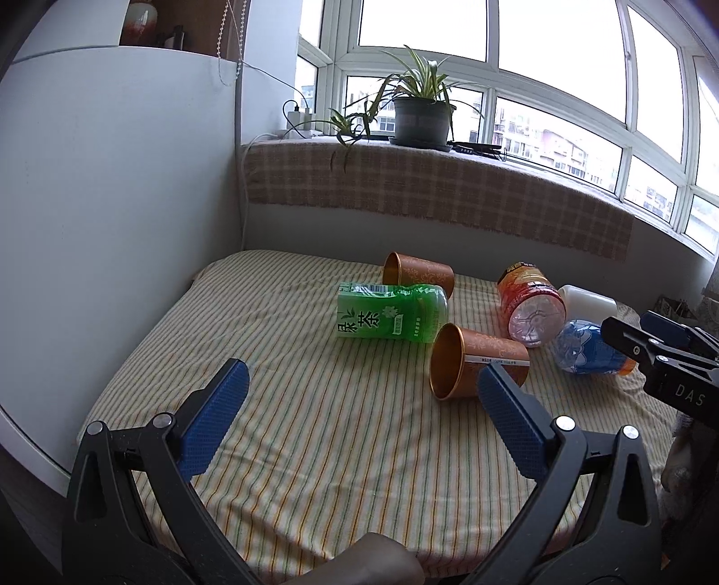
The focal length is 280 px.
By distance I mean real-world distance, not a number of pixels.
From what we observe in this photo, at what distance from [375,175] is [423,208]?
0.11 metres

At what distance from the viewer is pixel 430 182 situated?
0.48 metres

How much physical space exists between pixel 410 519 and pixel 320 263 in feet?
1.28

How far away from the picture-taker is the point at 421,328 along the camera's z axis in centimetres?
27.6

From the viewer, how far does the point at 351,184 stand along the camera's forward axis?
50.7 cm

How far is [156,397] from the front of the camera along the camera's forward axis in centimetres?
20.2

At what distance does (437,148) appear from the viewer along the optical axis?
524 millimetres

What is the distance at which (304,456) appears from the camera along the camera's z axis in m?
0.18

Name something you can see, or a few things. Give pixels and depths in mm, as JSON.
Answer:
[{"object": "blue-orange bottle", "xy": [583, 348], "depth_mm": 229}, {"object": "white cup", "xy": [589, 305], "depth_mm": 283}, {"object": "red-orange bottle", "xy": [530, 305], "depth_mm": 281}, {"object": "green tea bottle", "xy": [390, 315], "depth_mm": 280}, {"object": "potted plant", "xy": [420, 118], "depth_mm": 502}]

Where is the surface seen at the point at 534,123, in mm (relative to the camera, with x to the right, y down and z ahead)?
(827, -761, 956)

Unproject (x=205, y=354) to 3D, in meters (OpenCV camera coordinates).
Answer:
(-0.170, 0.077, 0.263)

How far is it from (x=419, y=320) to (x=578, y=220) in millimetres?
477

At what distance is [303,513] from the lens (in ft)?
0.47

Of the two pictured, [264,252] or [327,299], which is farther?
[264,252]

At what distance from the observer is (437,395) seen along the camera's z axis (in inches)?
9.44

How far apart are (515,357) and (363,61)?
1256mm

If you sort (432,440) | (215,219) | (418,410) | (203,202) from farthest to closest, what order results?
(215,219), (203,202), (418,410), (432,440)

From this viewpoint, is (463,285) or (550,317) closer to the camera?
(550,317)
